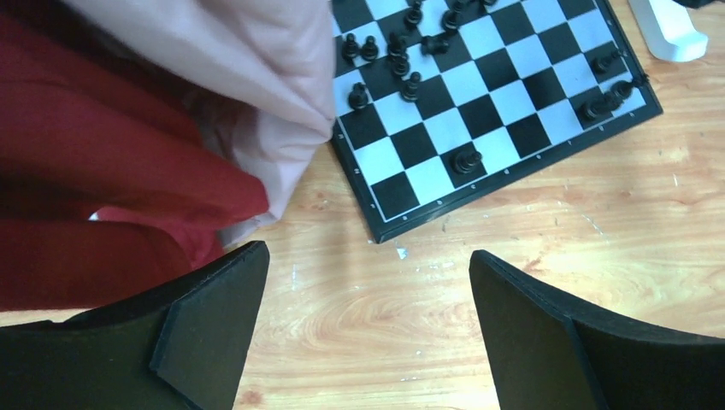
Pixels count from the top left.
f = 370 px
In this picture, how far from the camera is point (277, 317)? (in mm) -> 309 mm
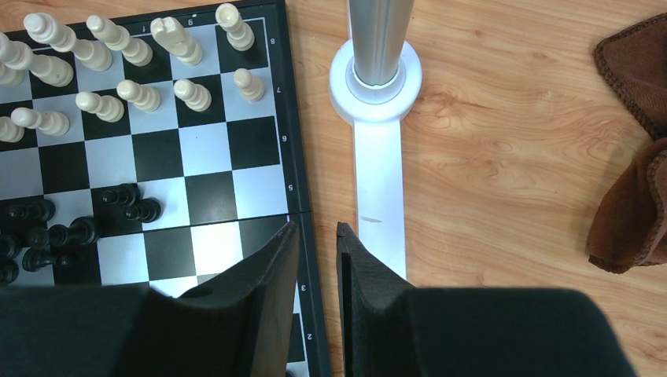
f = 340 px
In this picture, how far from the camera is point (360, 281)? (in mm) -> 82 mm
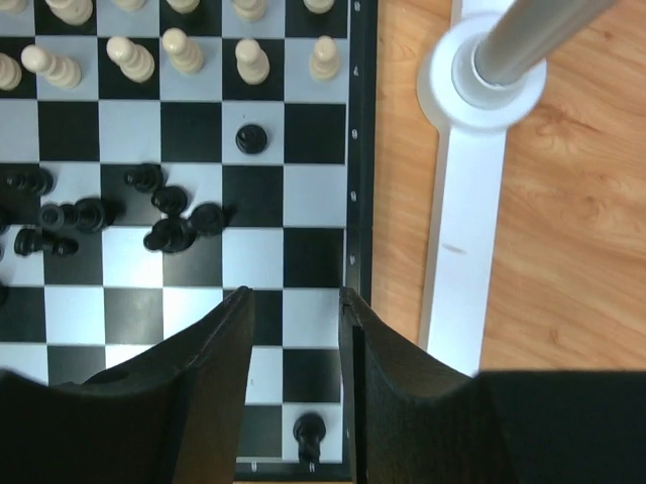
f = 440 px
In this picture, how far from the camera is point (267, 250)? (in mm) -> 227 mm
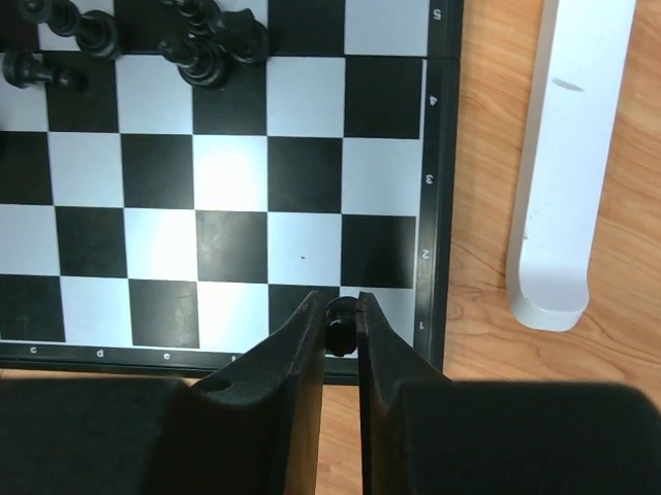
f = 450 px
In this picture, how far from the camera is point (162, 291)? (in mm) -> 203 mm
